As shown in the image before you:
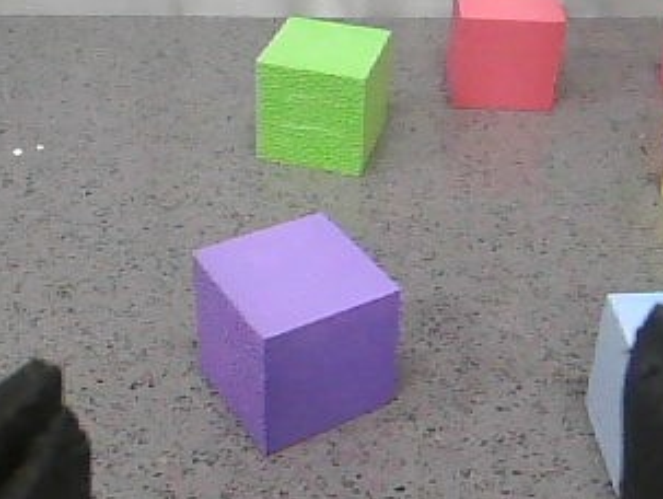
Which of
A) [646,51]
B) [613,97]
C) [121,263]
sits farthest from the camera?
[646,51]

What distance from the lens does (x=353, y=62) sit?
0.557 m

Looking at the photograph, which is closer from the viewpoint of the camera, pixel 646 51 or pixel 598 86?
pixel 598 86

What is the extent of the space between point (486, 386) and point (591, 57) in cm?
33.5

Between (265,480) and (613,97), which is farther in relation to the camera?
(613,97)

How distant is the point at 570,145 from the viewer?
608 millimetres

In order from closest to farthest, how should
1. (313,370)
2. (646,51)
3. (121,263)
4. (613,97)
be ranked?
(313,370), (121,263), (613,97), (646,51)

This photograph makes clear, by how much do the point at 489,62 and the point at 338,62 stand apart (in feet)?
0.373

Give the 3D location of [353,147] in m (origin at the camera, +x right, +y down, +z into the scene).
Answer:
(0.012, -0.054, 0.567)

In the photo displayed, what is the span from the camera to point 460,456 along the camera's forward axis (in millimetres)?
416

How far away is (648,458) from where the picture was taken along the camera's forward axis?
0.372 feet

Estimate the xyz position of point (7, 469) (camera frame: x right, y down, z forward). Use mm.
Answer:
(-28, 19, 97)

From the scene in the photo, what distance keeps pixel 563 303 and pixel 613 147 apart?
153 millimetres

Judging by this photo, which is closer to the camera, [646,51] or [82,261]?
[82,261]

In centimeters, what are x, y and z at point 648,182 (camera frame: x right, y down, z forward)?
(17.3, -3.6, 57.7)

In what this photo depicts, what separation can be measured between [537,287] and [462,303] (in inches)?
1.51

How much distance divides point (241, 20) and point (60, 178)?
22.3 cm

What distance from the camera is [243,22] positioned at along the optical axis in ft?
2.418

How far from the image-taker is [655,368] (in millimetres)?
114

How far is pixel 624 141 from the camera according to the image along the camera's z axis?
0.614 m

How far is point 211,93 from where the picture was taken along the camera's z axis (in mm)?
654

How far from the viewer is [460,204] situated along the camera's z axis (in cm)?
55.9

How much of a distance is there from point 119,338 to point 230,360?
0.075 metres
